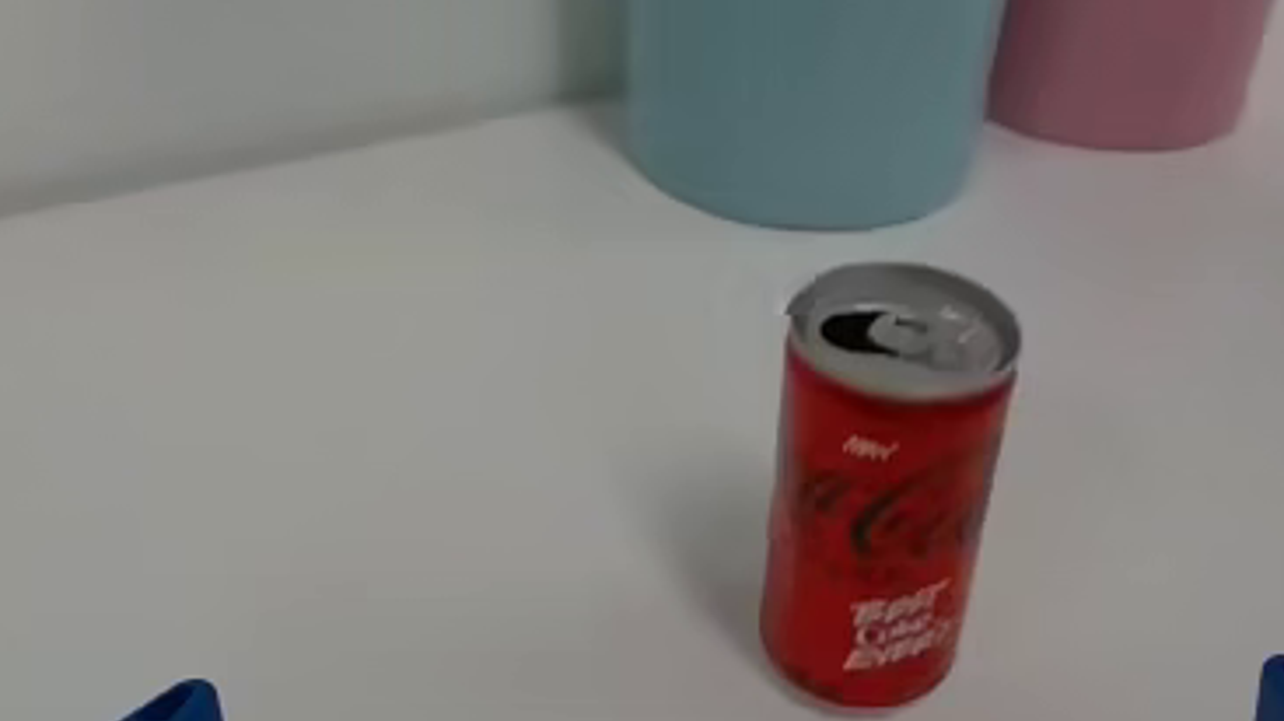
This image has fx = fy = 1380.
Would you say the can is wider than 100 mm? Yes or no?
=> no
Longest side of the can — how long?
=> It measures roughly 109 mm.
